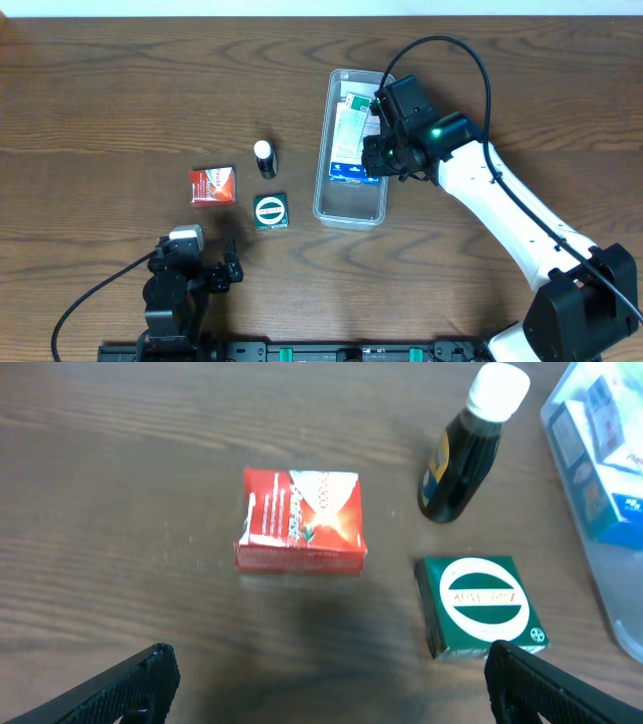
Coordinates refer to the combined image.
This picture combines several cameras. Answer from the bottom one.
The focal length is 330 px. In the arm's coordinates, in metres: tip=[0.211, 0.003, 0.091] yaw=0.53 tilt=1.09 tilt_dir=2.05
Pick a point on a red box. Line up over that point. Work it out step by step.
Red box: pixel (301, 521)
Where the gripper would land: (303, 715)
Error right in the picture ≈ -0.008 m
Error up in the picture ≈ 0.109 m
Picture right, in the arm's axes = (cos(yaw), sin(yaw)) = (cos(0.53), sin(0.53)) = (0.863, 0.506)
Picture up, in the arm's axes = (-sin(yaw), cos(yaw)) = (-0.506, 0.863)
Move = error right · picture right + error up · picture up = -0.008 · (0.863, 0.506) + 0.109 · (-0.506, 0.863) = (-0.062, 0.090) m
Goal = tip + move = (0.211, 0.003) + (-0.062, 0.090) = (0.149, 0.093) m
Distance to move = √((-0.062)² + 0.090²) = 0.109 m
Lined up before the move (within 0.02 m)? 0.109 ≥ 0.02, so no
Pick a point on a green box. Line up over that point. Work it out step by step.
Green box: pixel (482, 607)
Where the gripper would land: (303, 715)
Error right in the picture ≈ 0.106 m
Error up in the picture ≈ 0.058 m
Picture right, in the arm's axes = (cos(yaw), sin(yaw)) = (cos(0.53), sin(0.53)) = (0.863, 0.506)
Picture up, in the arm's axes = (-sin(yaw), cos(yaw)) = (-0.506, 0.863)
Move = error right · picture right + error up · picture up = 0.106 · (0.863, 0.506) + 0.058 · (-0.506, 0.863) = (0.062, 0.104) m
Goal = tip + move = (0.211, 0.003) + (0.062, 0.104) = (0.273, 0.107) m
Distance to move = √(0.062² + 0.104²) = 0.121 m
Lined up before the move (within 0.02 m)? 0.121 ≥ 0.02, so no
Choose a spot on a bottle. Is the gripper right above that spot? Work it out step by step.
Bottle: pixel (467, 447)
Where the gripper would land: (303, 715)
Error right in the picture ≈ 0.098 m
Error up in the picture ≈ 0.149 m
Picture right, in the arm's axes = (cos(yaw), sin(yaw)) = (cos(0.53), sin(0.53)) = (0.863, 0.506)
Picture up, in the arm's axes = (-sin(yaw), cos(yaw)) = (-0.506, 0.863)
Move = error right · picture right + error up · picture up = 0.098 · (0.863, 0.506) + 0.149 · (-0.506, 0.863) = (0.009, 0.178) m
Goal = tip + move = (0.211, 0.003) + (0.009, 0.178) = (0.220, 0.181) m
Distance to move = √(0.009² + 0.178²) = 0.178 m
Lined up (within 0.02 m)? 0.178 ≥ 0.02, so no
